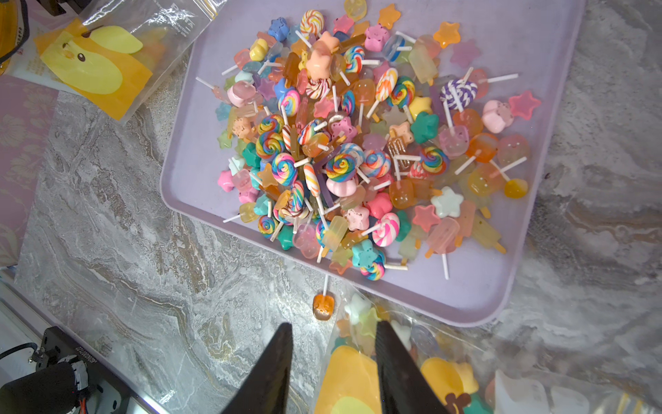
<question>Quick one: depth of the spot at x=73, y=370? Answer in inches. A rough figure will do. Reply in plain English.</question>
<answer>The spot at x=73, y=370 sits 13 inches from the camera.</answer>
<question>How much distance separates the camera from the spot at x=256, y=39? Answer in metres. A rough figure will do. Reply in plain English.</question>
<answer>From the lens, the spot at x=256, y=39 is about 0.28 metres away.</answer>
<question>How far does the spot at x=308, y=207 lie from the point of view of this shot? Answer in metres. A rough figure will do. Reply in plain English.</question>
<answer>The spot at x=308, y=207 appears at a camera distance of 0.20 metres.</answer>
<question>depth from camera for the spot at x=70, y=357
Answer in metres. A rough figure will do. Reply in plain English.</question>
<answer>Measured from the camera, the spot at x=70, y=357 is 0.33 metres away.</answer>
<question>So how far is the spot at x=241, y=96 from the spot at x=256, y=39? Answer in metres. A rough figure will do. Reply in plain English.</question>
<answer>The distance of the spot at x=241, y=96 from the spot at x=256, y=39 is about 0.08 metres.</answer>
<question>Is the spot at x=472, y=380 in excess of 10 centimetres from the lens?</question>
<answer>yes</answer>
